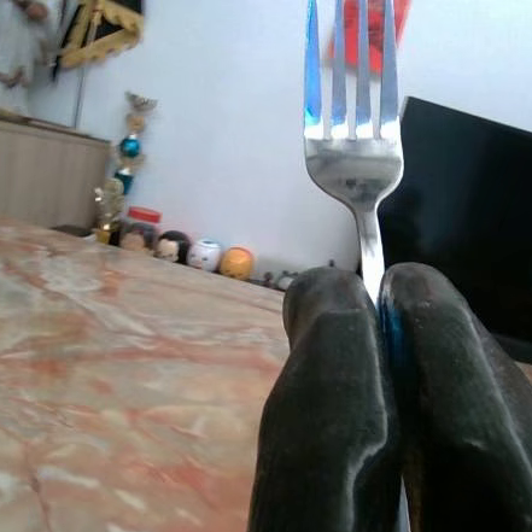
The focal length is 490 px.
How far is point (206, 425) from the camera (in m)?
0.406
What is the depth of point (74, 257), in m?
0.797
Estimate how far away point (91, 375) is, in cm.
43.6
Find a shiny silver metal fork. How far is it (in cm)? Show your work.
Pixel: (355, 165)
Edges: (305, 151), (401, 151)
Span in pixels = 401 - 305 = 96 px
Physical span ~ 2.4 cm
Depth = focal length * physical span / span in pixels = 490 * 2.4 / 96 = 12.2 cm
